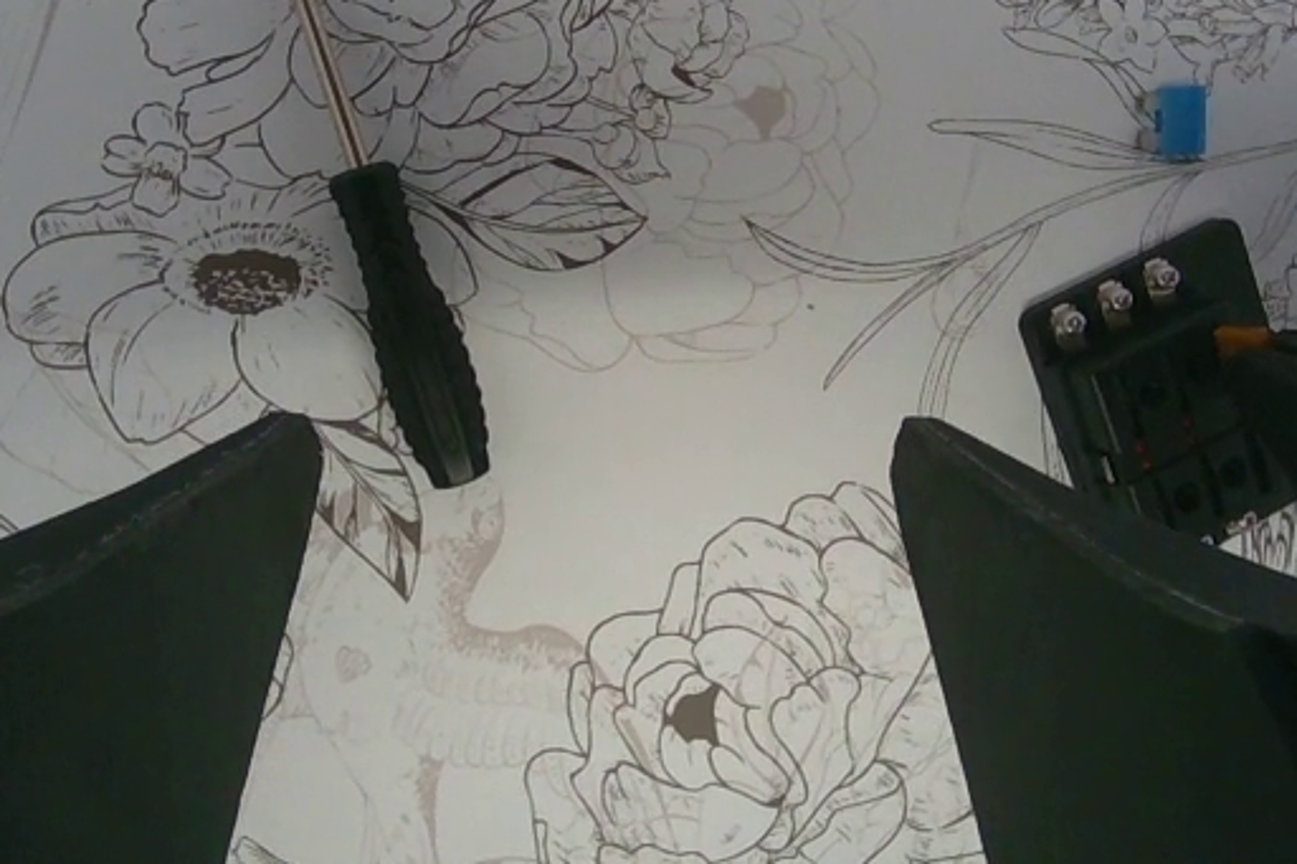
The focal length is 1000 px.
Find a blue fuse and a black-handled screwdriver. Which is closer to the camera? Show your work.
Blue fuse: pixel (1179, 107), depth ≈ 26.6 cm
Black-handled screwdriver: pixel (429, 381), depth ≈ 21.8 cm
Compare the depths: 21.8 < 26.6
Closer to the camera: black-handled screwdriver
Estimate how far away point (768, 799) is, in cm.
25.9
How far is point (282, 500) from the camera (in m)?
0.136
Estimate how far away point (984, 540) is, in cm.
11.4
